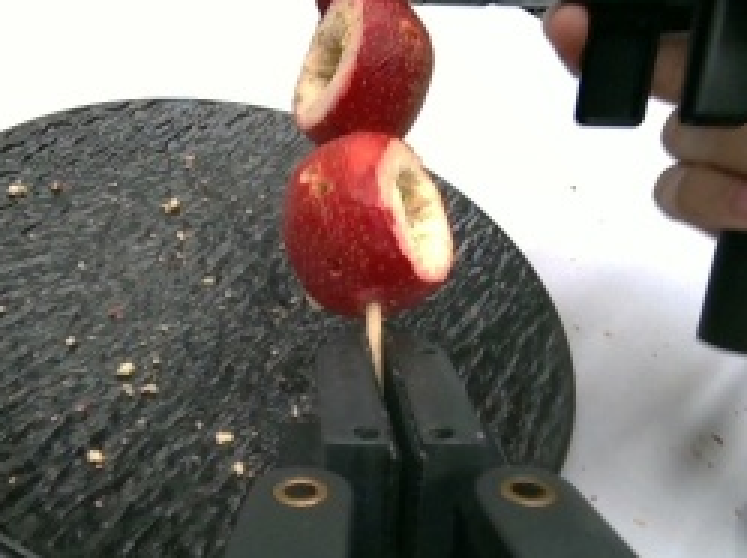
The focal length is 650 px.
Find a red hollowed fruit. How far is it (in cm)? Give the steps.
Position in the image: (367, 241)
Edge pixels: (341, 140), (388, 313)
Size in the image = sqrt((388 - 341)**2 + (313 - 140)**2) = 179 px
Physical size ~ 2.6 cm
Distance from the camera = focal length * physical size / size in the image = 650 * 2.6 / 179 = 9.4 cm
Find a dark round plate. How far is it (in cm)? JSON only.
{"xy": [49, 277], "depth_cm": 19.7}
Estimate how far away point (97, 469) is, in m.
0.16
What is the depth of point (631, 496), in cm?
20.7
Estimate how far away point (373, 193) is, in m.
0.09
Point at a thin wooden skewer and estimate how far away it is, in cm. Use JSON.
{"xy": [376, 358], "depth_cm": 9.9}
